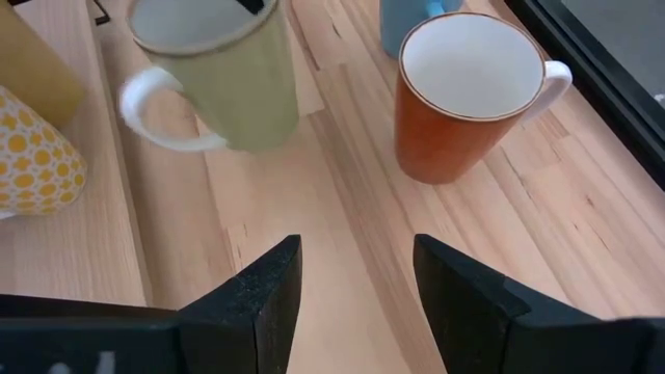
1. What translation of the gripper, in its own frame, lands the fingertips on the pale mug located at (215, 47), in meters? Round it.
left: 0.08 m, up: 0.06 m, forward: 0.11 m
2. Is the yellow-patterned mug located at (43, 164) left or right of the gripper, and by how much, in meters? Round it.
left: 0.22 m
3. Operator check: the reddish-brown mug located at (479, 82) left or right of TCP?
right
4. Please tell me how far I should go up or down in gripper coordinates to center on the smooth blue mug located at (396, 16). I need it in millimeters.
up: 98 mm
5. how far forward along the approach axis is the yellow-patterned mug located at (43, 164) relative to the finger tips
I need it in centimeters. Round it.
14 cm
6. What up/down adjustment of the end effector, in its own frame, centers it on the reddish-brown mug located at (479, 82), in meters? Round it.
up: 0.04 m
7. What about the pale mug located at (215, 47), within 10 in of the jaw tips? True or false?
true
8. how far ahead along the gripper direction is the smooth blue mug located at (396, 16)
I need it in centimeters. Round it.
27 cm
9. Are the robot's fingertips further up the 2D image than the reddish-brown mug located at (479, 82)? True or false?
false
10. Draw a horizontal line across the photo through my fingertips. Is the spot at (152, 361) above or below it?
below
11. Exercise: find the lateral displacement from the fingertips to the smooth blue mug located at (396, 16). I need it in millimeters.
right: 50 mm
